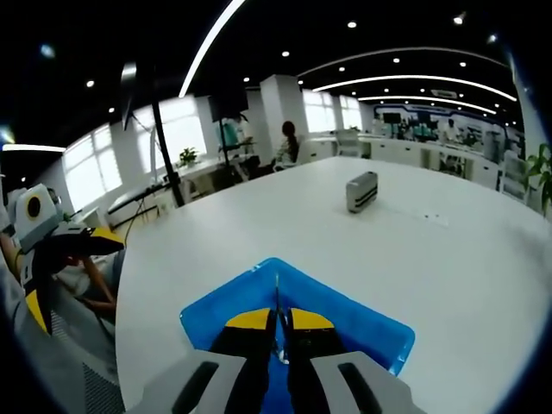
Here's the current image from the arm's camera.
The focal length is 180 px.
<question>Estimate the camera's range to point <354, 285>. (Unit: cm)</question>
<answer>20.6</answer>
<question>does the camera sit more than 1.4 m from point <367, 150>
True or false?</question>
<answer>True.</answer>
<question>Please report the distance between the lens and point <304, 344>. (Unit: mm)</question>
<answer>63</answer>
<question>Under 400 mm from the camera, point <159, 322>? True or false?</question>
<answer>True.</answer>
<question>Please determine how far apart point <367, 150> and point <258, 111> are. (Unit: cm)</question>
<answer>308.9</answer>
